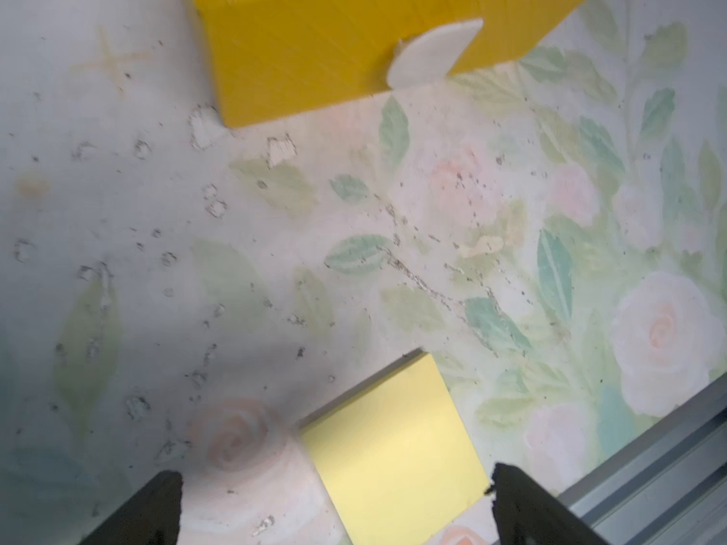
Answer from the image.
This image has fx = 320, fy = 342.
### Is the bright yellow plastic pulled-out drawer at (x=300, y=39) to the gripper's left or to its right?
left

### Tell me whether the bright yellow plastic pulled-out drawer is above or below the gripper axis in the wrist view, and how far. (in cm)
11.0 up

### Would the hand remain short of the bright yellow plastic pulled-out drawer following a 4 cm forward move along its axis? Yes or no?
yes

